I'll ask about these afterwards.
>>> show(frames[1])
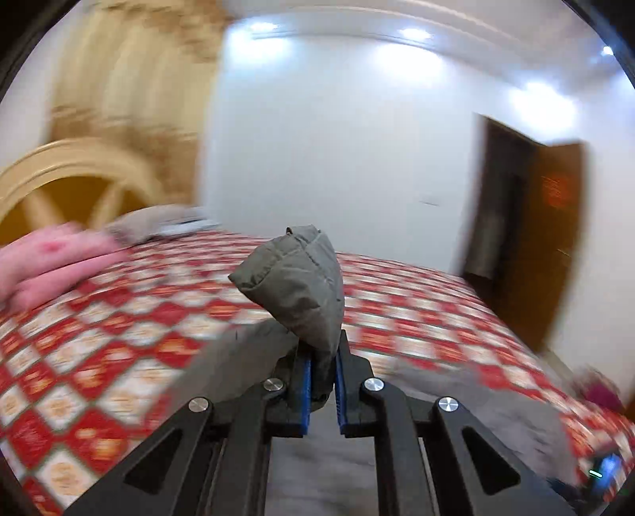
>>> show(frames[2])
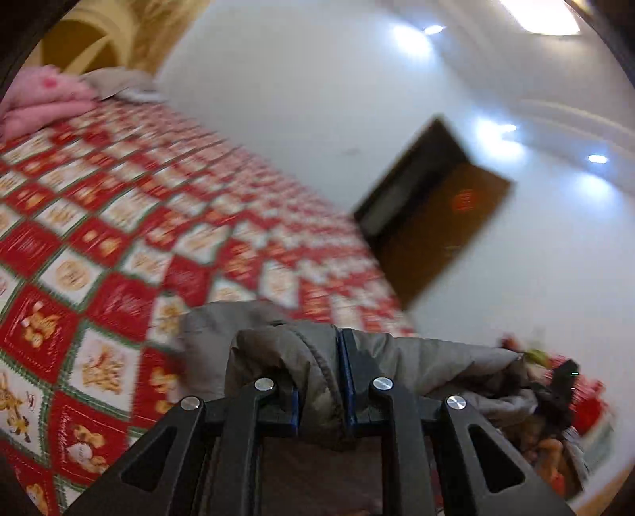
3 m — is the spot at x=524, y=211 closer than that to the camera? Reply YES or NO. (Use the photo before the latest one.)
YES
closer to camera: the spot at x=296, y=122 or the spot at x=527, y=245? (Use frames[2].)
spot at x=527, y=245
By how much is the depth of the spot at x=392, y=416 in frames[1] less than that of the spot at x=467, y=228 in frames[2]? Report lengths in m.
2.06
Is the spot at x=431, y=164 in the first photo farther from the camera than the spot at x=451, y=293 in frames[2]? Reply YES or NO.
NO
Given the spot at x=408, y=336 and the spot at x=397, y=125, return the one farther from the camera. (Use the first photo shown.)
spot at x=397, y=125
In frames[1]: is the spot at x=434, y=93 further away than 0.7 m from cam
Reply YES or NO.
YES
